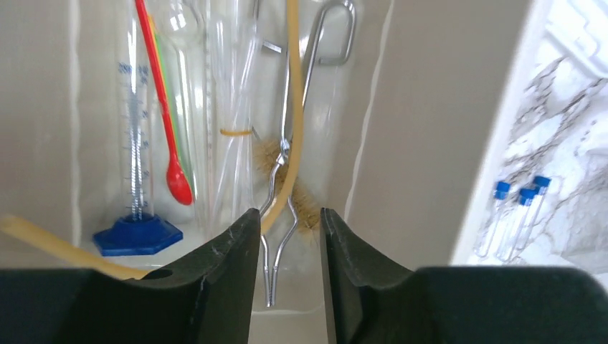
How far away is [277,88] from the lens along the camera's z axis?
23.2cm

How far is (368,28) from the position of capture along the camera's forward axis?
0.746 feet

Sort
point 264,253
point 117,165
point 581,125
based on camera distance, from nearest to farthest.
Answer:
point 117,165 < point 264,253 < point 581,125

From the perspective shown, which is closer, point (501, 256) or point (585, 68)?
point (585, 68)

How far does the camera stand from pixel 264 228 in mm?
244

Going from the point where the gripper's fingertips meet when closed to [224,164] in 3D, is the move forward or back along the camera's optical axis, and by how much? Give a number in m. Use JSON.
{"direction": "forward", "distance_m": 0.077}

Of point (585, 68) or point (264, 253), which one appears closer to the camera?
point (264, 253)

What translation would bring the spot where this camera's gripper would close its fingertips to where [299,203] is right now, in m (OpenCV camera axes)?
(0.001, 0.004, 0.107)

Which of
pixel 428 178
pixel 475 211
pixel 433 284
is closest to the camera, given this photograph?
pixel 433 284

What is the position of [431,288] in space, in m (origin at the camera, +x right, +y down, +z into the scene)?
(0.013, 0.012, 0.033)

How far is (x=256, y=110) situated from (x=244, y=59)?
0.036 metres

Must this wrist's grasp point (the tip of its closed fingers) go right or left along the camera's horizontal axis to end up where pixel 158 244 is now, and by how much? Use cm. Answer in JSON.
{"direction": "left", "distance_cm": 9.3}

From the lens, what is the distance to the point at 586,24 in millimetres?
272

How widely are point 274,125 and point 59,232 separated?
151 mm

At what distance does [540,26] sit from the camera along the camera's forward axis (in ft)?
0.374

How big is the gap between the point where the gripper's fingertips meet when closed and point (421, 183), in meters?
0.068

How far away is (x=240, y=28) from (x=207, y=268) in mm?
187

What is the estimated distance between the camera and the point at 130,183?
0.216 meters

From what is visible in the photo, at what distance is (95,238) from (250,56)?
0.533ft

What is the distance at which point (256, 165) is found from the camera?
0.236 m

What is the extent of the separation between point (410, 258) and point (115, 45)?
0.709 feet

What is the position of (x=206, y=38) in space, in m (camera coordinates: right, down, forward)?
(-0.068, -0.093, 0.209)

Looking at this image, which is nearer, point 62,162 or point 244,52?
point 62,162

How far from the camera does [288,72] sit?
231mm

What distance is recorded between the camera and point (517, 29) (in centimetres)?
11.5

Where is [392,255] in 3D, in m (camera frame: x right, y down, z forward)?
(0.049, 0.046, 0.179)

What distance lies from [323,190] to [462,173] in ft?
0.465
